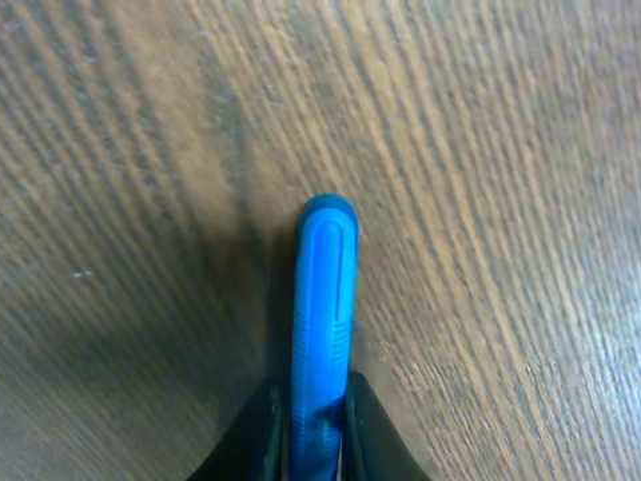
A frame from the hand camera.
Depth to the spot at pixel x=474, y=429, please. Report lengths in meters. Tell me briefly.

The depth is 0.103 metres.

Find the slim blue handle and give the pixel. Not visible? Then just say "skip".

x=323, y=299

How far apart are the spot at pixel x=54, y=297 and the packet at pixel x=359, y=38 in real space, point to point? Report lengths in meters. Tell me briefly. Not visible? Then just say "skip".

skip

